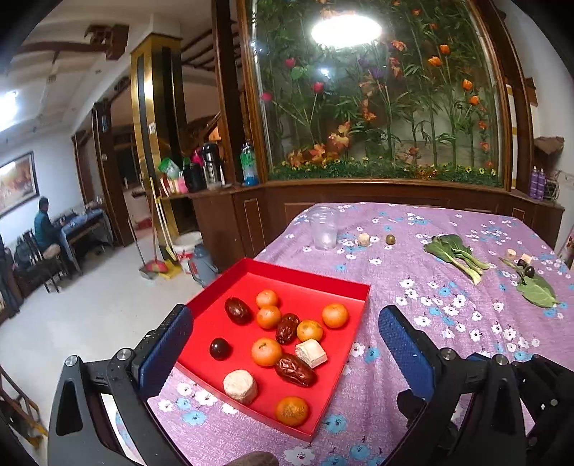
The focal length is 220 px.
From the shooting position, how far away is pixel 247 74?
3.973 ft

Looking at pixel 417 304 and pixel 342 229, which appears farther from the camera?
pixel 342 229

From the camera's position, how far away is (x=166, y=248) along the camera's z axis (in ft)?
6.606

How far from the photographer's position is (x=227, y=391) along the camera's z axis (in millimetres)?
177

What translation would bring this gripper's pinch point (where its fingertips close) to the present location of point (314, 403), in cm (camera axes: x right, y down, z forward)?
(3.0, 13.5, 5.3)

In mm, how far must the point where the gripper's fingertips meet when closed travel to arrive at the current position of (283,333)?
153

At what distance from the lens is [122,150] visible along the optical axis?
134.91 inches

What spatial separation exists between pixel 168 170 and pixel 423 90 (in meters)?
2.079

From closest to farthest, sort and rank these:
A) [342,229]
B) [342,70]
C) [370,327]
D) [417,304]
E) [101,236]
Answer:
[370,327], [417,304], [342,229], [342,70], [101,236]

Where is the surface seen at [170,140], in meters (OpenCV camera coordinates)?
(-1.131, -0.988, 1.777)

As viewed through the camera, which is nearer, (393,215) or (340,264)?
(340,264)

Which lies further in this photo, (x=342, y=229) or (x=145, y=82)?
(x=145, y=82)

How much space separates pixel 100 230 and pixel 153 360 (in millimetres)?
4129

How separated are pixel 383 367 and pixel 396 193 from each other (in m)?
1.259

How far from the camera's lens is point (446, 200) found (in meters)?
1.119

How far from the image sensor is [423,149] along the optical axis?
3.735ft

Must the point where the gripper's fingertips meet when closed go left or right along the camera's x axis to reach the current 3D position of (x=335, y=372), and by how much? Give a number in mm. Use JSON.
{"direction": "right", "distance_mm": 56}

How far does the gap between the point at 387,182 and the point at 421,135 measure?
42.0cm

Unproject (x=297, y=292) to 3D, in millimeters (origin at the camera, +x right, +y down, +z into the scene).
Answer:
(18, 84, 361)

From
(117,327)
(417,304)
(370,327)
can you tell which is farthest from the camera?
(117,327)

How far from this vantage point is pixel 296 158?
1.462 meters

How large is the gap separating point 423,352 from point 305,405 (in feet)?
0.516

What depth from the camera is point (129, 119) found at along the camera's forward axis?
3127 millimetres

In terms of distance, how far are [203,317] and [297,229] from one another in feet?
1.197

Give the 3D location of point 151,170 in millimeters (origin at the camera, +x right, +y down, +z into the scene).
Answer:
(-1317, -703, 1791)

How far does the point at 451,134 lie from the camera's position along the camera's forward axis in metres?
1.015

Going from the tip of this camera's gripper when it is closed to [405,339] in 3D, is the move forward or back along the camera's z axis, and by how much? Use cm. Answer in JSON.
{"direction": "back", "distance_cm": 5.4}
